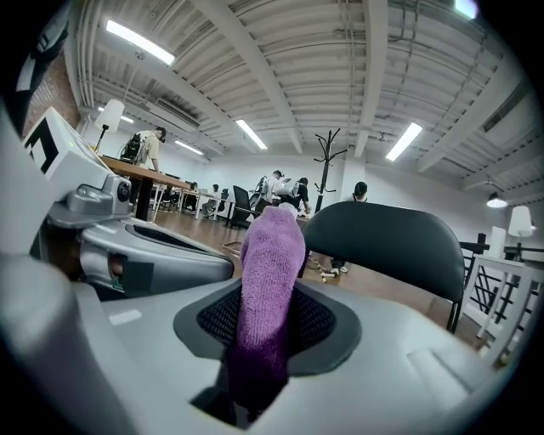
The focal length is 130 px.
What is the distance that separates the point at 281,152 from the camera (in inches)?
145.27

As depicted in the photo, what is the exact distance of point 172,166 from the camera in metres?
4.004

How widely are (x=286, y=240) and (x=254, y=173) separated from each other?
13.715ft

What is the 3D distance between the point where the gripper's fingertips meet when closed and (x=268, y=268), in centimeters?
2.9

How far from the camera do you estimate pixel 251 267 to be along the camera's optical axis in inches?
3.39

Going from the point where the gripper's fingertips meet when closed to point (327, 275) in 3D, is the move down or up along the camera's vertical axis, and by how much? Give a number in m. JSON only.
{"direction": "down", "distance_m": 0.785}

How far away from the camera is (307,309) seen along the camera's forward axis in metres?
0.067

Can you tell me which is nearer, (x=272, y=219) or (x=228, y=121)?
(x=272, y=219)

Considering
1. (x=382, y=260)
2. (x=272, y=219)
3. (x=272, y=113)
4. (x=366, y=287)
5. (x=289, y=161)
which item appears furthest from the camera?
(x=289, y=161)

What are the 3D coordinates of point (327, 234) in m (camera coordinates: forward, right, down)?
(0.326, 0.154, 0.052)

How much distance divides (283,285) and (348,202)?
0.359 meters

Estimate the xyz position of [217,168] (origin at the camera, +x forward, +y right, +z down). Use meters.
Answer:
(4.770, -2.125, -1.853)

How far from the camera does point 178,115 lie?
2.312m

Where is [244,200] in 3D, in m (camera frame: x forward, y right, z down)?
(2.057, -0.421, -0.227)

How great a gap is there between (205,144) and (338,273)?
517.1cm

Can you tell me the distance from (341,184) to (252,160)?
2.833 m

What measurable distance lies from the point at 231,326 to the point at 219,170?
5370mm

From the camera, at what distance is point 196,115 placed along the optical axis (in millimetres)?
2666

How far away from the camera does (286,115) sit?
2.188 meters

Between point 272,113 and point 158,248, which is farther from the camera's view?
point 272,113

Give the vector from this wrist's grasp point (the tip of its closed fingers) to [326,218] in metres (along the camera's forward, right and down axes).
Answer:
(0.248, 0.171, -0.042)

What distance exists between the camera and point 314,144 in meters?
3.272

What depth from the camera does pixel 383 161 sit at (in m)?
2.582

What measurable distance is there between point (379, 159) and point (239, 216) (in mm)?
3749

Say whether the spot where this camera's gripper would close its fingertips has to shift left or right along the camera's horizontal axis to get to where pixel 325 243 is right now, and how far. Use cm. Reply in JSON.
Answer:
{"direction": "right", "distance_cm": 15.2}

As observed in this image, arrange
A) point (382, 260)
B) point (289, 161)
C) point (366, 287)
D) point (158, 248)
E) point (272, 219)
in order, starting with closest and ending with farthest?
point (158, 248), point (272, 219), point (382, 260), point (366, 287), point (289, 161)

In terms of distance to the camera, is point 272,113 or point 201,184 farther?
point 201,184
